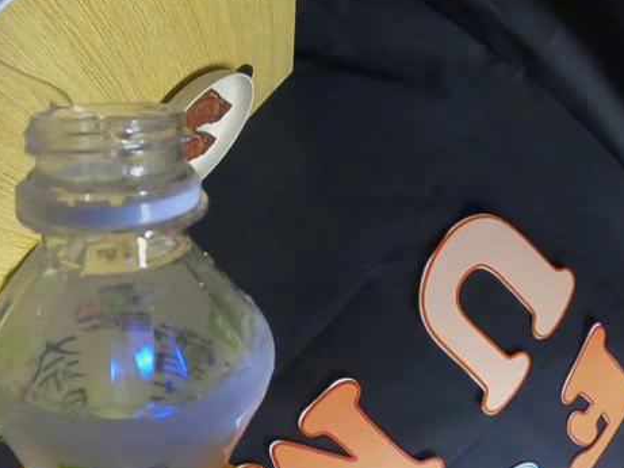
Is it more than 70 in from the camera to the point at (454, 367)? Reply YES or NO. NO.
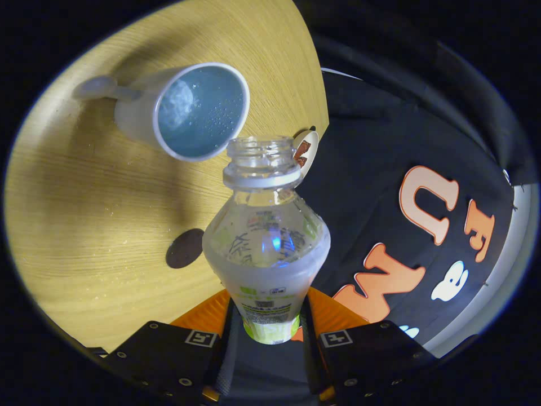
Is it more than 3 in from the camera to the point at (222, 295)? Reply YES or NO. YES.
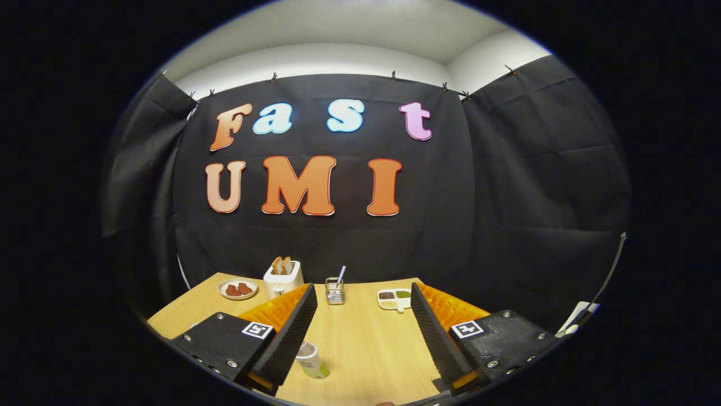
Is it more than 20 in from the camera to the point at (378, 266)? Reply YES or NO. YES.
